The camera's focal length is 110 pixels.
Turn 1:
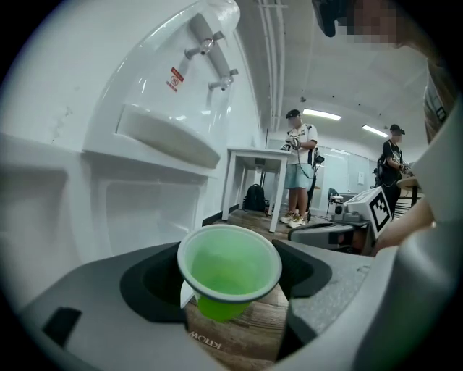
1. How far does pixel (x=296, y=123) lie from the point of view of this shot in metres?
1.211
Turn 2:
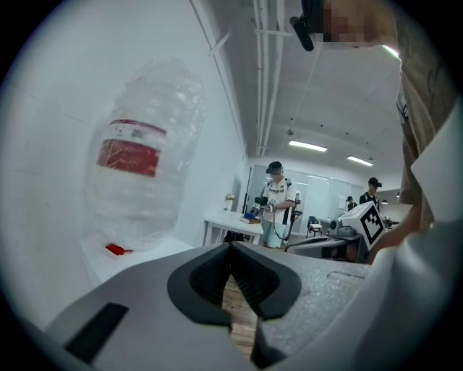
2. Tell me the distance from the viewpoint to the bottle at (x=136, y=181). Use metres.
0.171
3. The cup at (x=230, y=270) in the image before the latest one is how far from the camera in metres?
0.108
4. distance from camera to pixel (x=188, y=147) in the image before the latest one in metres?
0.153
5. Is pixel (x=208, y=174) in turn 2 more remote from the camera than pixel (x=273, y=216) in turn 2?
no
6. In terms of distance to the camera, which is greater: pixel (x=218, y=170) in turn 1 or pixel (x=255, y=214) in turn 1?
pixel (x=255, y=214) in turn 1
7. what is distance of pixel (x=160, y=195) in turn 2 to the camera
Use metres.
0.217
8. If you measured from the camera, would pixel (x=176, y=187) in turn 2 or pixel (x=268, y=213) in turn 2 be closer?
pixel (x=176, y=187) in turn 2
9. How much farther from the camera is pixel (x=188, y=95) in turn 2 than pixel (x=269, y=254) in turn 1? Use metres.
0.114
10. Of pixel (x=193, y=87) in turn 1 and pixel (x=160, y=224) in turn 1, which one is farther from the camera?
pixel (x=160, y=224) in turn 1
